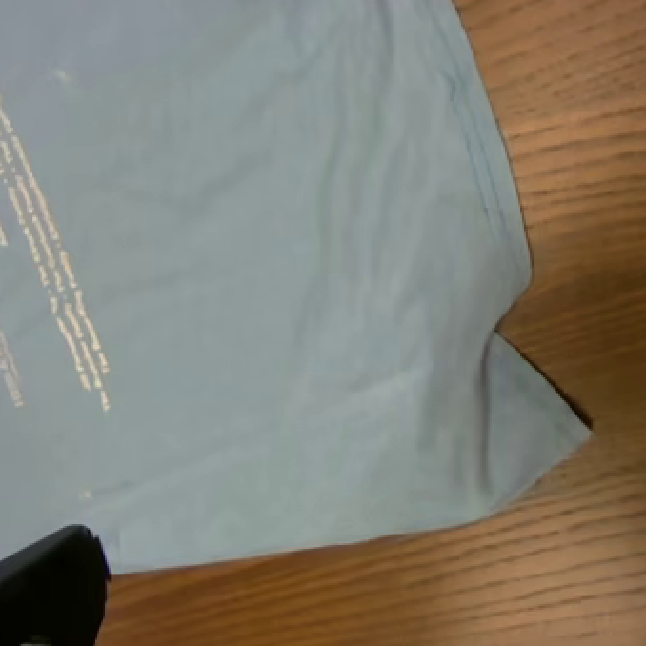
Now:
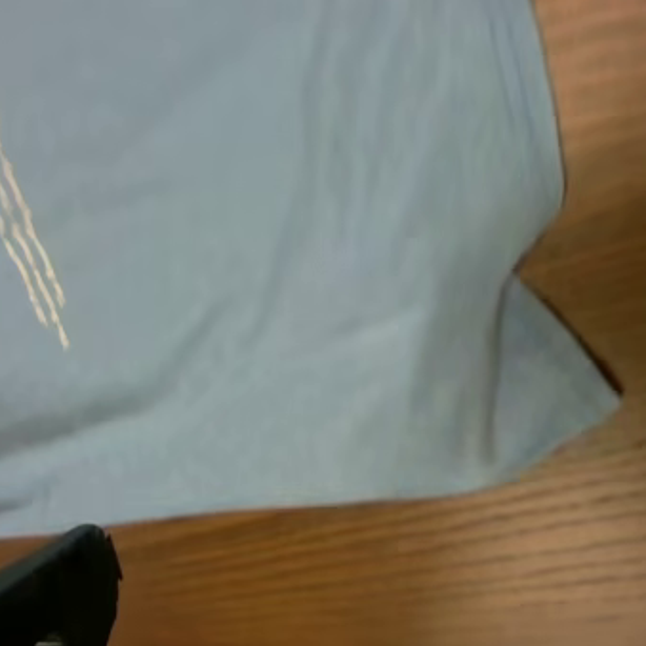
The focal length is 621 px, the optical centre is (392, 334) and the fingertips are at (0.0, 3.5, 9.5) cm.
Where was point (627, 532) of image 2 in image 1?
[599, 554]
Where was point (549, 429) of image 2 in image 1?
[535, 461]
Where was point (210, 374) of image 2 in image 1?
[237, 430]
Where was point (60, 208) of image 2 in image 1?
[108, 290]
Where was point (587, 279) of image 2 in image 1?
[554, 337]
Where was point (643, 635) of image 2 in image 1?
out of view
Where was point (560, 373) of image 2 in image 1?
[540, 412]
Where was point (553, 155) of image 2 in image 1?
[521, 241]
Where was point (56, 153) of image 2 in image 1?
[107, 244]
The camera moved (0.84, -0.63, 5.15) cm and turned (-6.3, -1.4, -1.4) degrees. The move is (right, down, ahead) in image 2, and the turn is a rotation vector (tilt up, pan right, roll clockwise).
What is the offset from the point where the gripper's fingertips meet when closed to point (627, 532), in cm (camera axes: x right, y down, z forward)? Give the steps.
Match in image 1: (599, 554)
Lens distortion: small
Corrected for the turn = (599, 554) rotated by (6.3, 1.4, 1.4) degrees = (604, 486)
Shift in y = 486 - 532 = -46 px
Pixels from centre = 486 - 334 = 152 px
Depth = (focal length · move down - pixels from centre · move ahead) / shift = (621 · (-0.63) - 152 · 5.15) / (-46) = (-391.23 - 782.8) / (-46) = -1174.03 / (-46) = 25.5 cm
Right of the camera = (x - centre x) · depth / focal length = (627 - 392) · 25.5 / 621 = 9.6 cm
Down from the camera = (y - centre y) · depth / focal length = (532 - 334) · 25.5 / 621 = 8.1 cm
From the fingertips = (right, down, depth) - fingertips = (9.6, 8.1, 25.5) - (0.0, 3.5, 9.5) = (9.6, 4.6, 16.0) cm
Between the fingers? no
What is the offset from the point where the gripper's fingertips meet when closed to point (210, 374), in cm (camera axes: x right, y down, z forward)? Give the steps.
Match in image 1: (237, 430)
Lens distortion: small
Corrected for the turn = (237, 430) rotated by (6.3, 1.4, 1.4) degrees = (253, 357)
Shift in x = 253 - 210 = 43 px
Pixels from centre = 253 - 392 = -139 px
Depth = (focal length · move right - pixels from centre · move ahead) / shift = (621 · 0.84 - (-139) · 5.15) / 43 = (521.64 - (-715.85)) / 43 = 1237.49 / 43 = 28.8 cm
Right of the camera = (x - centre x) · depth / focal length = (210 - 392) · 28.8 / 621 = -8.4 cm
Down from the camera = (y - centre y) · depth / focal length = (374 - 334) · 28.8 / 621 = 1.9 cm
From the fingertips = (right, down, depth) - fingertips = (-8.4, 1.9, 28.8) - (0.0, 3.5, 9.5) = (-8.4, -1.6, 19.3) cm
Between the fingers? no
